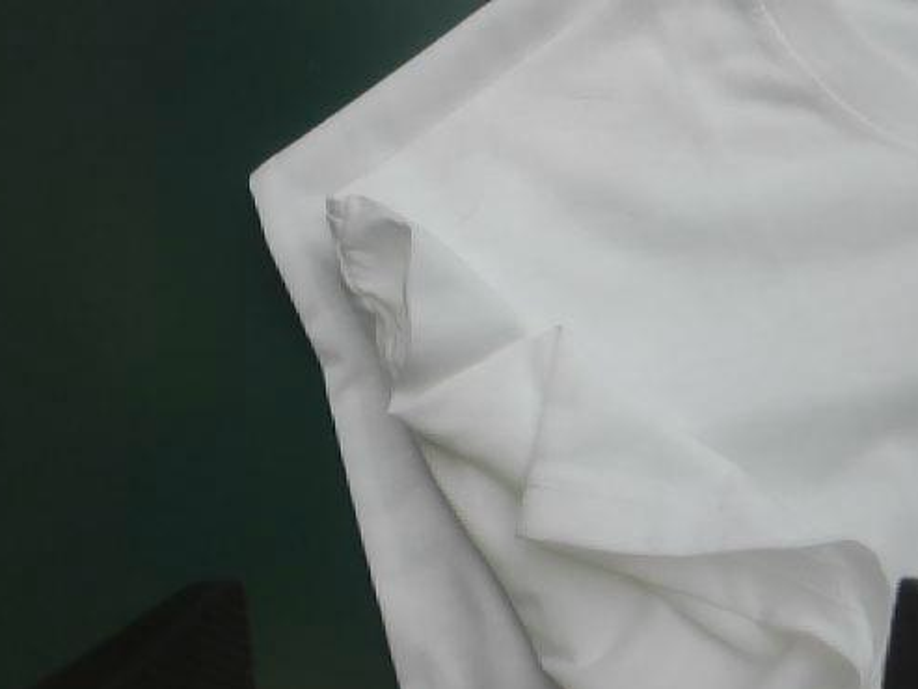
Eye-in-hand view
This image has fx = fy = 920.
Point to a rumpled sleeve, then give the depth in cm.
x=593, y=485, 25.1 centimetres
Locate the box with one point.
I don't see the box anywhere in the frame.
